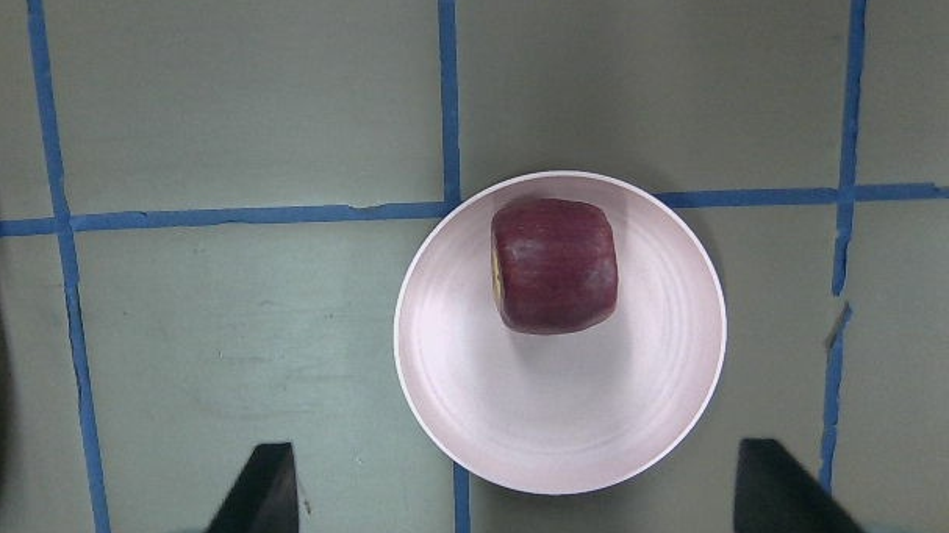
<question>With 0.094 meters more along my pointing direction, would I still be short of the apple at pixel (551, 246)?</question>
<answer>yes</answer>
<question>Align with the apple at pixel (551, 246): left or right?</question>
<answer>Right for the apple at pixel (551, 246).</answer>
